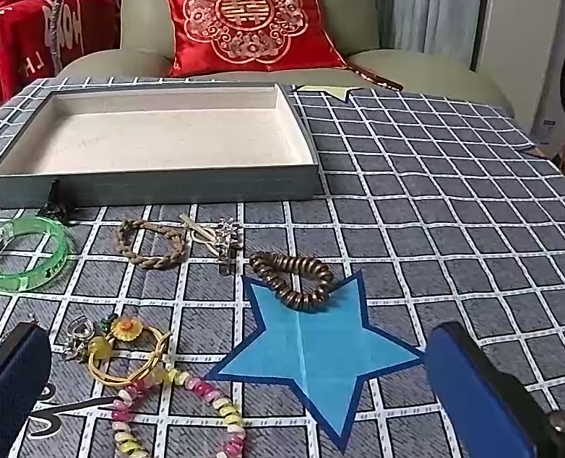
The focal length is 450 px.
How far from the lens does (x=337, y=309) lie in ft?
0.970

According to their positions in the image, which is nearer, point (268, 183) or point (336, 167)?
point (268, 183)

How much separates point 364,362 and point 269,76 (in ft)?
2.673

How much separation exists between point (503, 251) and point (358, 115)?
287mm

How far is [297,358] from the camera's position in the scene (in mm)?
261

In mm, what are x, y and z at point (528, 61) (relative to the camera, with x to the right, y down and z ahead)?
(754, -483, 1122)

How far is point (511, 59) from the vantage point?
3.653 feet

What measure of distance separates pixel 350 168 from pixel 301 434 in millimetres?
291

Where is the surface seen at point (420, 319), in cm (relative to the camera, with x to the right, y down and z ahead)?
(9.5, 6.3, 29.2)

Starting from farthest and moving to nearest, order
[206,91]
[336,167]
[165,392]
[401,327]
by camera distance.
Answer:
[206,91], [336,167], [401,327], [165,392]

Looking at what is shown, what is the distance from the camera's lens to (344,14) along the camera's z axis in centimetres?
120.6

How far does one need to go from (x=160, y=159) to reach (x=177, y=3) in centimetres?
80.7

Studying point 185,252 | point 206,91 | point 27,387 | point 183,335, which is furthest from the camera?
point 206,91

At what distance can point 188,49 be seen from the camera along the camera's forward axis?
975mm

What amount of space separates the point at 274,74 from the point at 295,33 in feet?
0.479

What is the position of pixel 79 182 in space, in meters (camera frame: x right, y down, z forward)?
(-0.170, -0.038, 0.347)

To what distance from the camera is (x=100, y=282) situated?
0.294 metres

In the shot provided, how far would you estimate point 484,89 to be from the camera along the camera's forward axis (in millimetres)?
886

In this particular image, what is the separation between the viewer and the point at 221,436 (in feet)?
0.704

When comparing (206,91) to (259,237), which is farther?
(206,91)

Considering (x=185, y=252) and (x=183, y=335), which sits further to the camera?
(x=185, y=252)

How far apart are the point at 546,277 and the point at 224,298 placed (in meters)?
0.270

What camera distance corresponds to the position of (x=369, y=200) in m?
0.405
